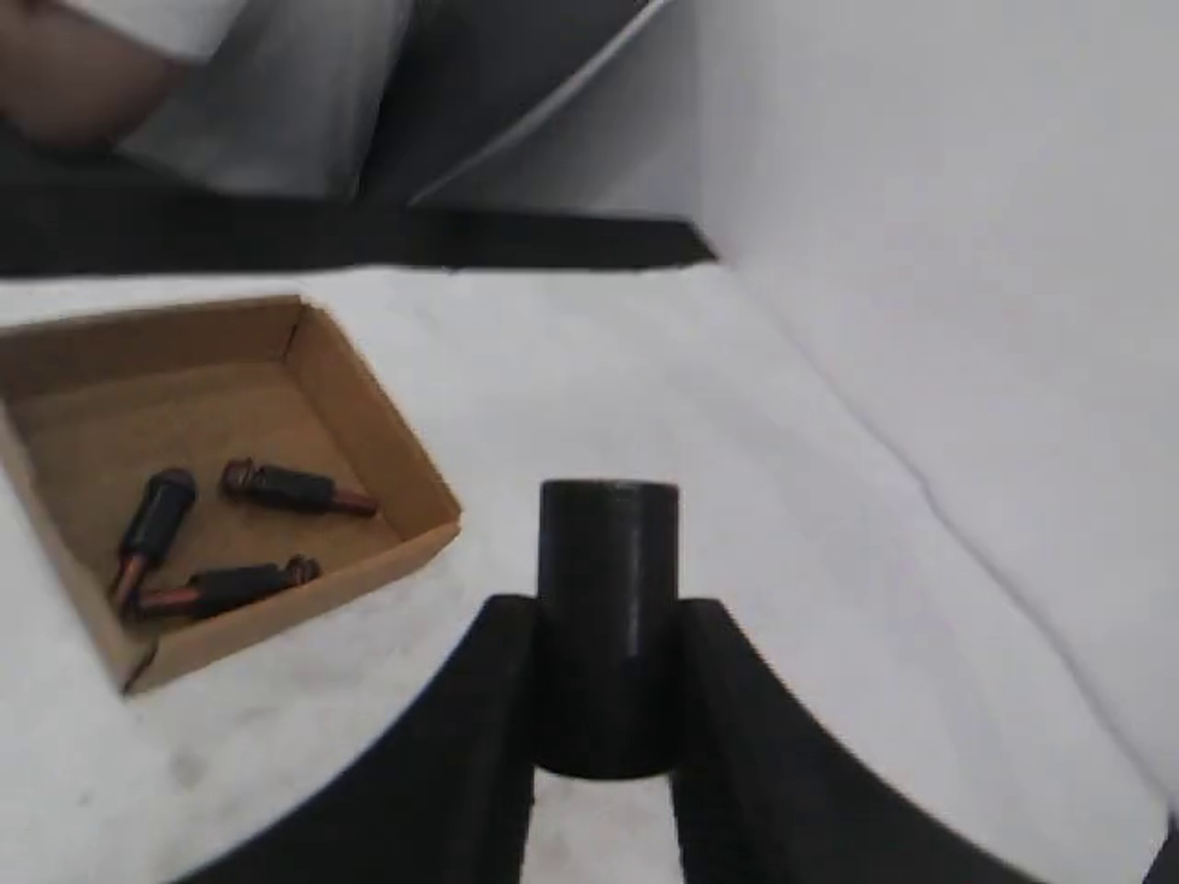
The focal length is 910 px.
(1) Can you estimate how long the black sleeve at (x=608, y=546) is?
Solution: 3.2 cm.
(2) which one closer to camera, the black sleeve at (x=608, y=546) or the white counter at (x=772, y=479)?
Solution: The black sleeve.
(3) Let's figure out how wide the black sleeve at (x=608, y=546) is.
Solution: 1.6 cm.
